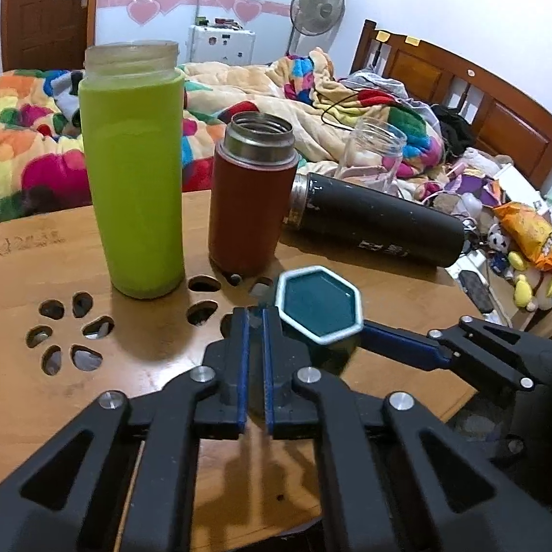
### Would the test x > width / 2 evaluate to true for the green bottle at (130, 92)?
1) no 2) yes
1

### Panning a tight window horizontally from the brown bottle at (256, 159) toward the green bottle at (130, 92): is that a pan to the right or left?
1) right 2) left
2

